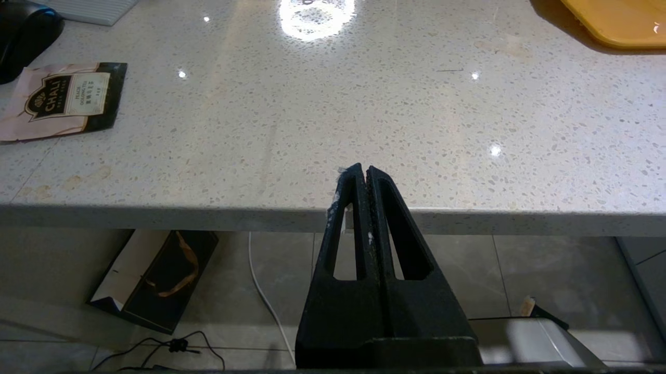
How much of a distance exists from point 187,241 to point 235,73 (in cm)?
77.4

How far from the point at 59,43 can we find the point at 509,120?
45.8 cm

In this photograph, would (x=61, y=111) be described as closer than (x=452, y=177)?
No

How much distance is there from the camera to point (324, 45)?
34.0 cm

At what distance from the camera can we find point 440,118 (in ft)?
0.928

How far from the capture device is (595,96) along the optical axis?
29.3 cm

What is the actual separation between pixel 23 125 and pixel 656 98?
54.9cm

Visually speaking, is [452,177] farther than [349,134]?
No

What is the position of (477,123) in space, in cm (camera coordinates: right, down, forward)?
(12.1, -5.5, 27.9)

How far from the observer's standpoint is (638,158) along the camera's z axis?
25.6 centimetres

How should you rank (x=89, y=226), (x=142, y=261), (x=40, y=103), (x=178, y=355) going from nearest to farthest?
(x=89, y=226) → (x=40, y=103) → (x=142, y=261) → (x=178, y=355)

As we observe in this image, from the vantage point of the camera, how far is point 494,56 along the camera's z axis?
0.326 m

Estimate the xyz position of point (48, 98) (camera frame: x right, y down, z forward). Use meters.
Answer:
(-0.254, -0.081, 0.299)

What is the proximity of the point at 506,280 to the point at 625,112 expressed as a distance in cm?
89.7

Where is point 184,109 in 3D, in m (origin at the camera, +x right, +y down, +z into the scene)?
(-0.131, -0.071, 0.296)

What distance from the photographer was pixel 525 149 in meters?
0.263

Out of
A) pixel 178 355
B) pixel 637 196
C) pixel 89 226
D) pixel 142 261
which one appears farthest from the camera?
pixel 178 355

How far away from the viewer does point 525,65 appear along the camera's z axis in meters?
0.318

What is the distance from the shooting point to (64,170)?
264 millimetres

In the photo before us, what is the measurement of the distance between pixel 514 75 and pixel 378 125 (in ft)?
0.477

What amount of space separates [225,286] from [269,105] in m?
0.927

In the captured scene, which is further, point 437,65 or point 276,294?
point 276,294

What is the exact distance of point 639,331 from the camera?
968mm
